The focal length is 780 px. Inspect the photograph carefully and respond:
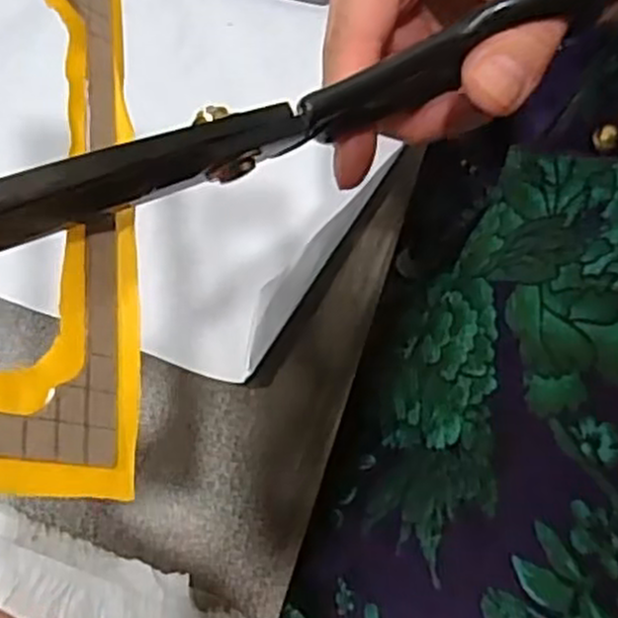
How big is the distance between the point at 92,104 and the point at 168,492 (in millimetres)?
194

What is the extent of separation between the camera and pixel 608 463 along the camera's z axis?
226 millimetres

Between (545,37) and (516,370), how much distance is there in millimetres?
106

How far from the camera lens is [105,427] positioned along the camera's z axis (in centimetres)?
17.1

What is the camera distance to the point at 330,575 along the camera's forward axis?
321 millimetres

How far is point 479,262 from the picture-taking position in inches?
11.79

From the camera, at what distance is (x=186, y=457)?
13.33 inches

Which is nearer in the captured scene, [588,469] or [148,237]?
[588,469]

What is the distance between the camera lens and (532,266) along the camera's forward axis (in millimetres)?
272

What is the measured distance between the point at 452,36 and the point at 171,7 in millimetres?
220

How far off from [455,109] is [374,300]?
12.8 centimetres

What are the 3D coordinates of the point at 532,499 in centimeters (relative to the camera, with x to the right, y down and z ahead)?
(6.0, 5.3, 23.8)

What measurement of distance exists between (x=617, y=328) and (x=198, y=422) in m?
0.176

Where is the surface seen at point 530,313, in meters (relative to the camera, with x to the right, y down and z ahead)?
(0.069, 0.001, 0.269)

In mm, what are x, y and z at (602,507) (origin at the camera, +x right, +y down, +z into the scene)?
(72, 50, 220)

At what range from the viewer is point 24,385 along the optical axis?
0.515ft

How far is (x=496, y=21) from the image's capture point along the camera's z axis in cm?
22.3

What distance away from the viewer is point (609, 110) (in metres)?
0.268

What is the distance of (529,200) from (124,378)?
0.545 feet
